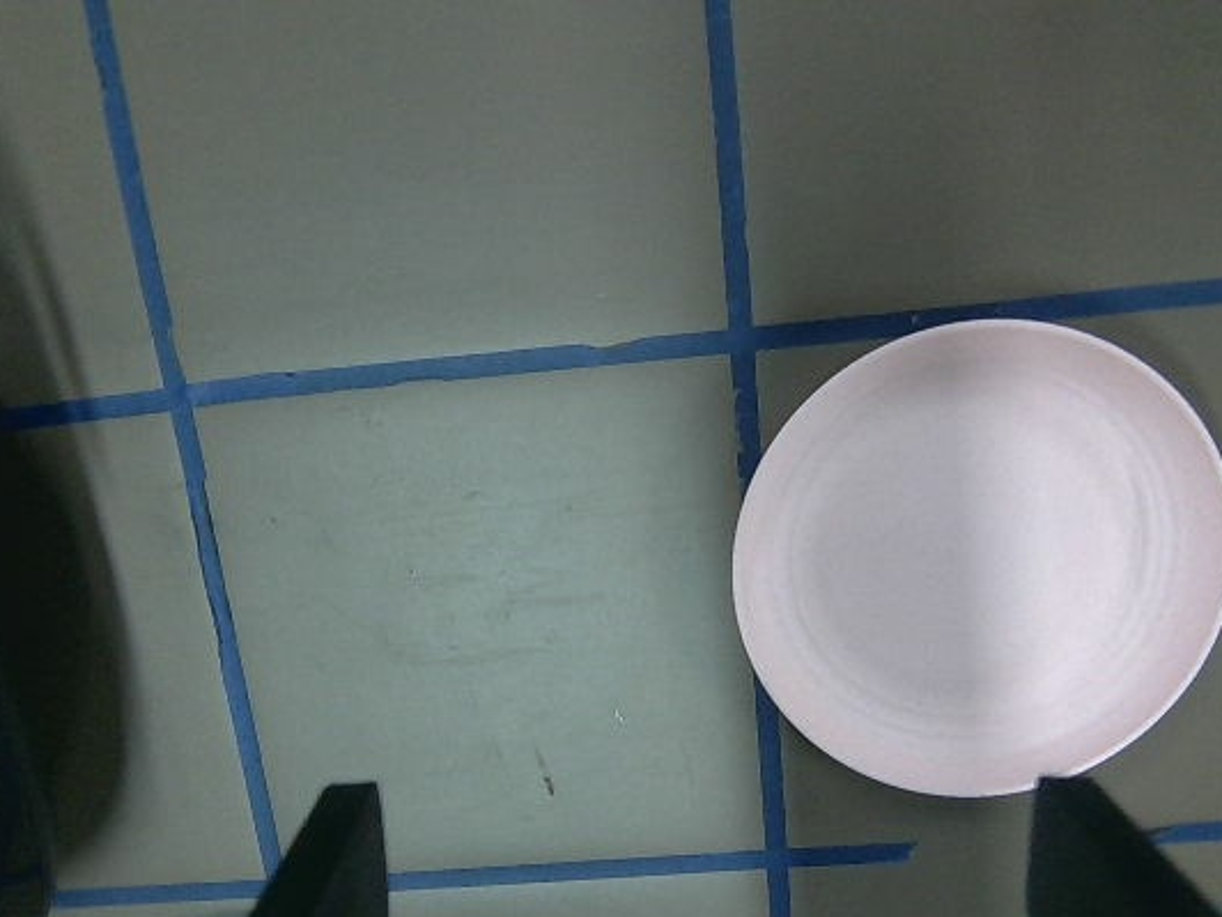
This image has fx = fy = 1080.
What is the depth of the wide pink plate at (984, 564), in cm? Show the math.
True size ≈ 19.6 cm
Edge pixels: (985, 322), (985, 794)
Size in pixels = 794 - 322 = 472 px
Distance from the camera = focal length * true size / size in pixels = 1080 * 19.6 / 472 = 44.8 cm
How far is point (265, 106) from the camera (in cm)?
42.2
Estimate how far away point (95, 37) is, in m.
0.419
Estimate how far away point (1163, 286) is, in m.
0.420
